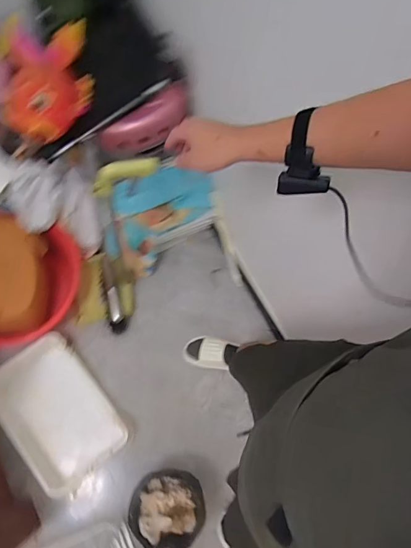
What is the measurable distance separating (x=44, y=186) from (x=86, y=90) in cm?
35.1

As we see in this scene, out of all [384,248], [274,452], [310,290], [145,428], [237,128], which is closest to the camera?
[274,452]

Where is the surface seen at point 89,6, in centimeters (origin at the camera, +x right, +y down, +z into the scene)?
(-44.6, -96.9, 154.0)

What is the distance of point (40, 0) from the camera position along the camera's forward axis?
56.59 inches

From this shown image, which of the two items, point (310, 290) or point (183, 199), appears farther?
point (183, 199)

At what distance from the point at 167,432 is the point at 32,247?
888 millimetres

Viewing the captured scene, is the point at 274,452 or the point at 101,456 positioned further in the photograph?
the point at 101,456

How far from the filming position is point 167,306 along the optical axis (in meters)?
1.582

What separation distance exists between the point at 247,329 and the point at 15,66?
1265 mm

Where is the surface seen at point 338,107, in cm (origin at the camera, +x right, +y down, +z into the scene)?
(15.5, -19.2, 52.1)

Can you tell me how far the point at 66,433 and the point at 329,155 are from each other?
4.151ft

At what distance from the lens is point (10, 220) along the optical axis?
1.427m

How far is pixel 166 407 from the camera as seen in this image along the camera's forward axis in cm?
144.6

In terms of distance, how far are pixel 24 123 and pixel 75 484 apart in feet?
3.979

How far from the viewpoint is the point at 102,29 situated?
1.622 meters

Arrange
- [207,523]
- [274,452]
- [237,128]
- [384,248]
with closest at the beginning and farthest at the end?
[274,452]
[237,128]
[384,248]
[207,523]

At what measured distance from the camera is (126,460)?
1343mm

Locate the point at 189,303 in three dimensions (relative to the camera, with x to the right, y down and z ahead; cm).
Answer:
(-7.8, 14.0, 161.7)

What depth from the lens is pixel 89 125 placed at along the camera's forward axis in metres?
1.287

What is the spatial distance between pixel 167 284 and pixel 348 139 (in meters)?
1.168

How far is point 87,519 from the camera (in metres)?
1.221

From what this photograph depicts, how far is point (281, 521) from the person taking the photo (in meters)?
0.373

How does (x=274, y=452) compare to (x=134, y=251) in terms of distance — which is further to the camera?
(x=134, y=251)
